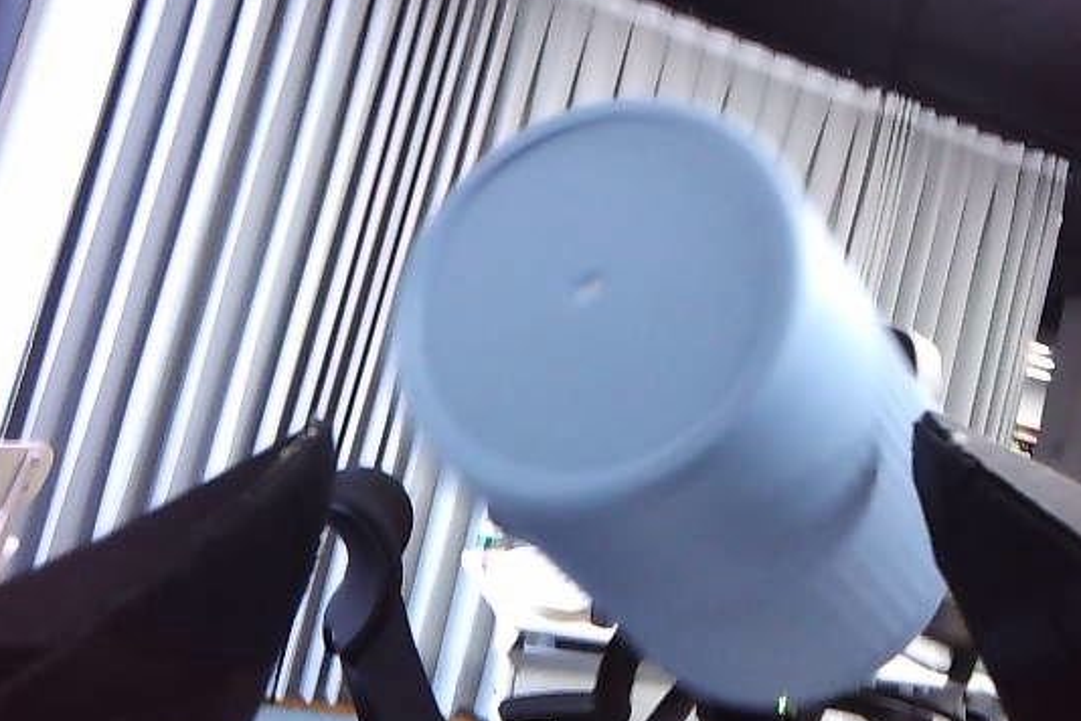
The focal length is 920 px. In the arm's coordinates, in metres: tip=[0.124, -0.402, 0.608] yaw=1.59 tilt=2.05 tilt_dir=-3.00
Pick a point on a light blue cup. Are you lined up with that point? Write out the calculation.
Light blue cup: pixel (652, 399)
Going straight down, the gripper lands at: (596, 585)
Gap right in the picture ≈ 0.002 m
Gap up in the picture ≈ -0.021 m (as if seen from straight overhead; perspective puts the point's pixel above the landing spot)
Picture right, in the arm's axes = (cos(yaw), sin(yaw)) = (cos(1.59), sin(1.59)) = (-0.019, 1.000)
Picture up, in the arm's axes = (-sin(yaw), cos(yaw)) = (-1.000, -0.019)
Move = gap right × picture right + gap up × picture up = 0.002 × (-0.019, 1.000) + (-0.021) × (-1.000, -0.019) = (0.021, 0.002) m
Target = tip + move = (0.124, -0.402) + (0.021, 0.002) = (0.145, -0.400) m
Distance to move = √(0.021² + 0.002²) = 0.021 m
Lined up (within 0.02 m)? 0.021 ≥ 0.02, so no
